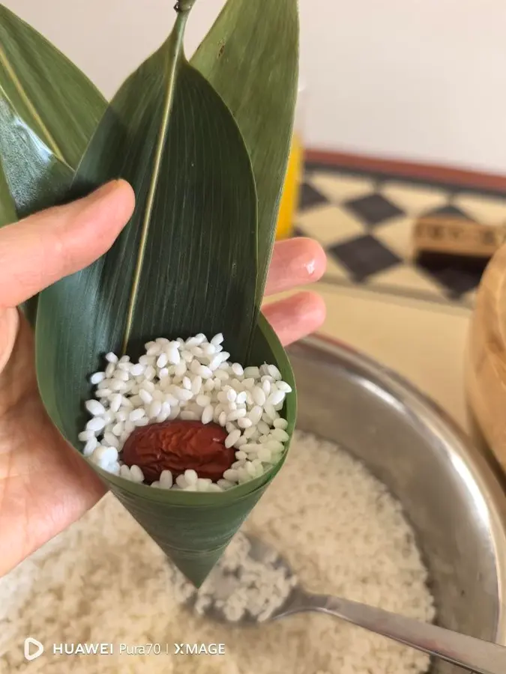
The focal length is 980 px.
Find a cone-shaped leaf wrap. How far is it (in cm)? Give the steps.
Location: (206, 512)
Edges: (168, 555), (287, 359)
Size in the image = √((287 − 168)² + (555 − 359)²) = 229 px
True size ≈ 6.5 cm
Distance from the camera = focal length × true size / size in the image = 980 × 6.5 / 229 = 27.8 cm
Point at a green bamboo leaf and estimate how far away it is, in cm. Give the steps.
Location: (162, 267)
Edges: (153, 537), (180, 11)
Size in the image = √((180 − 153)² + (537 − 11)²) = 527 px
True size ≈ 16.3 cm
Distance from the camera = focal length × true size / size in the image = 980 × 16.3 / 527 = 30.3 cm
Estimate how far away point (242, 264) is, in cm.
30.8
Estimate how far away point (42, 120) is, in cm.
30.4
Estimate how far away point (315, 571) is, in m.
0.391
